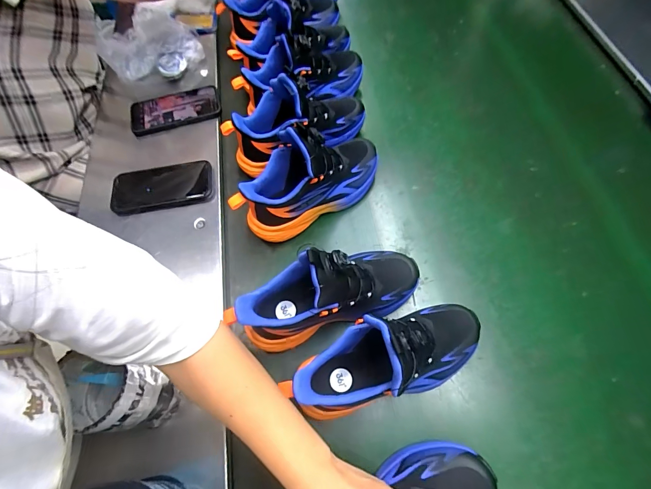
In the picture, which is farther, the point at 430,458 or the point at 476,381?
the point at 476,381

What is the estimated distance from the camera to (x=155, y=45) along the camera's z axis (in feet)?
2.421

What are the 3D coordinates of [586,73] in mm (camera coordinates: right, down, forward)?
(546, -357, 710)

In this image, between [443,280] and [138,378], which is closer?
[138,378]

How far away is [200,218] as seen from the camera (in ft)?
1.809

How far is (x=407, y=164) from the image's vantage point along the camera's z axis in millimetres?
604

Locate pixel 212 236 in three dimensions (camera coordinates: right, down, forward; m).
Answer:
(-0.182, -0.012, 0.546)

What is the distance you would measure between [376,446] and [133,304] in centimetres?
35.1

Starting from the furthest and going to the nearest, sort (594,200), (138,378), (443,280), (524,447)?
(594,200) > (443,280) > (524,447) > (138,378)

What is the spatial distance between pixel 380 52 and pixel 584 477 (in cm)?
80.2

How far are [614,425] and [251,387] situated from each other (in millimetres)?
435

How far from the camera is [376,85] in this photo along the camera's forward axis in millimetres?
701

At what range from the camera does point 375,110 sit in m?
0.675

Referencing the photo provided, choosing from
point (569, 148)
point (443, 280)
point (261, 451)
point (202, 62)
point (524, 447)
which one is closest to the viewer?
point (261, 451)

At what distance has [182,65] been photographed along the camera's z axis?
0.704 metres

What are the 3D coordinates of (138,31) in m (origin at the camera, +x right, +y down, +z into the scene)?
(-0.415, -0.470, 0.751)

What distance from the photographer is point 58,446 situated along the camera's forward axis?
0.232 metres

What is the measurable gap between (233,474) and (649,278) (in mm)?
631

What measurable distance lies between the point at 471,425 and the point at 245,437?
0.951 feet

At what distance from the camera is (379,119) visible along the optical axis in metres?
0.669

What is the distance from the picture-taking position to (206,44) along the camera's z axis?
81.7cm

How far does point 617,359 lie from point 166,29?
0.973 m

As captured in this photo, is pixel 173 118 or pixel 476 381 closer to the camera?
pixel 476 381
